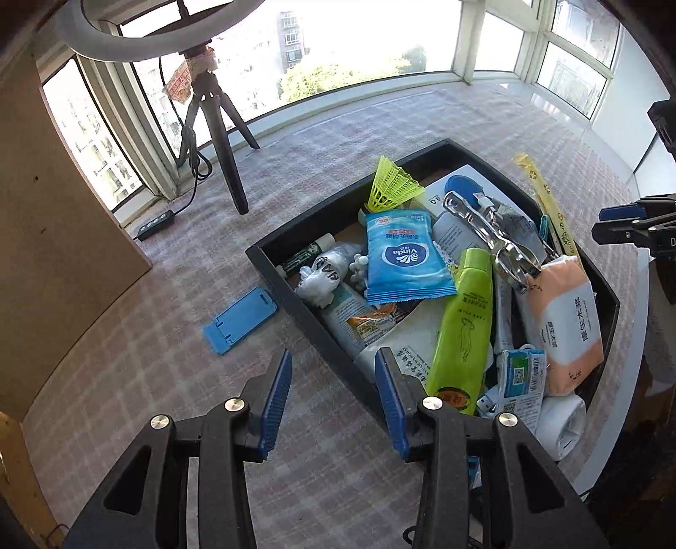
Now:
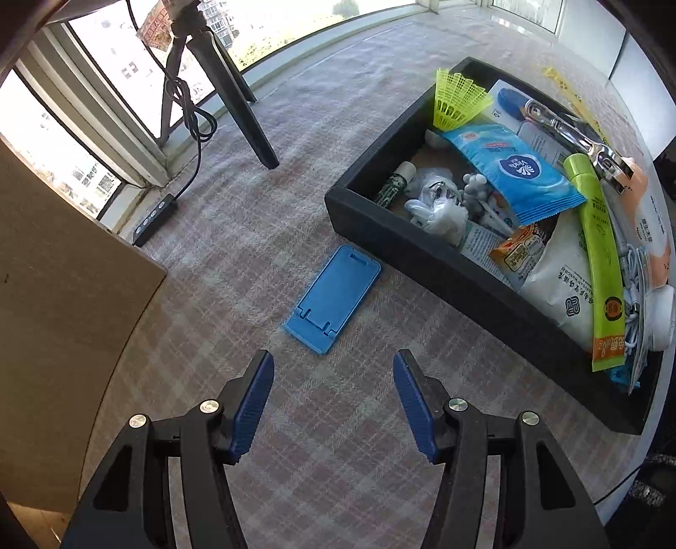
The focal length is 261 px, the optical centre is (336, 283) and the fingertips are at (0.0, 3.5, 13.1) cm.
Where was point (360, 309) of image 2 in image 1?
[252, 333]
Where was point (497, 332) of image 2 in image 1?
[345, 384]
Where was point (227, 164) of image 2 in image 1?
[215, 200]
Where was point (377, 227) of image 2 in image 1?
[267, 281]
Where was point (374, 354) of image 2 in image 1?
[251, 366]
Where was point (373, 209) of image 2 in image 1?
[267, 267]
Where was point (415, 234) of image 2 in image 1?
[286, 293]
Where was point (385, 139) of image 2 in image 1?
[305, 216]
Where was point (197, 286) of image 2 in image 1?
[166, 284]
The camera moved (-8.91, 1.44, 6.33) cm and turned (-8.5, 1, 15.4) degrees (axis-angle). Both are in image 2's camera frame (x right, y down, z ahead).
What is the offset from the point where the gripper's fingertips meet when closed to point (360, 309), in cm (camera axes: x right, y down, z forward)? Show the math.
Match in image 1: (252, 333)
Lens distortion: small
Without the rotation = (252, 333) rotated by (8.5, -1, -15.4) degrees = (260, 315)
Shift in x = 260 − 360 = -100 px
Pixels from centre = 260 − 336 = -76 px
Depth = (focal length × move right − pixels from centre × move ahead) ÷ shift = (261 × (-8.91) − (-76) × 6.33) ÷ (-100) = (-2325.51 − (-481.08)) ÷ (-100) = -1844.43 ÷ (-100) = 18.4 cm
Right of the camera = (x − centre x) × depth ÷ focal length = (360 − 336) × 18.4 ÷ 261 = 1.7 cm
Down from the camera = (y − centre y) × depth ÷ focal length = (309 − 283) × 18.4 ÷ 261 = 1.8 cm
Offset = (right, down, depth) − fingertips = (1.7, 1.8, 18.4) − (0.0, 3.5, 13.1) = (1.7, -1.7, 5.3) cm
Is that point where the fingertips would close? no
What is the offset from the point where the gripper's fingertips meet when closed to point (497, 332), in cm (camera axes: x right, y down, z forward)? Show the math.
Match in image 1: (345, 384)
Lens distortion: too large to triangulate
Estimated depth ≈ 15.2 cm
Right of the camera ≈ 11.1 cm
Down from the camera ≈ 3.4 cm
Offset = (right, down, depth) − fingertips = (11.1, 3.4, 15.2) − (0.0, 3.5, 13.1) = (11.1, -0.1, 2.1) cm
Is that point where the fingertips would close? no
